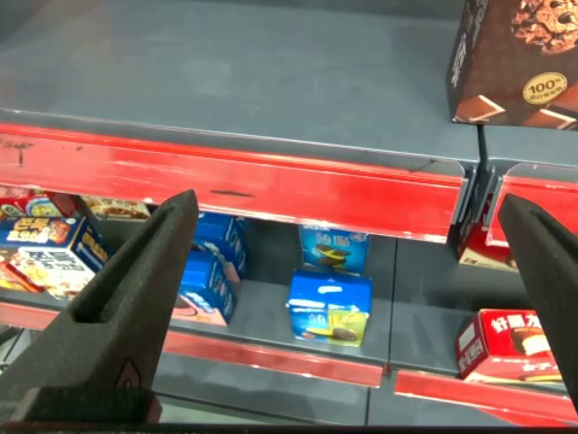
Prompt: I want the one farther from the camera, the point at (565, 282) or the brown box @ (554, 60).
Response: brown box @ (554, 60)

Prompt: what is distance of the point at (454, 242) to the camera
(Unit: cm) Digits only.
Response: 59.1

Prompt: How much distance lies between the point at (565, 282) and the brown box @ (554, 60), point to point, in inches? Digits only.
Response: 5.5

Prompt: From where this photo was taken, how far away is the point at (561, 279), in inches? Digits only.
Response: 3.4

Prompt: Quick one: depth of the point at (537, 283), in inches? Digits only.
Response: 3.8

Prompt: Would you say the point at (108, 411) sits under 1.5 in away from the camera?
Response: Nope.

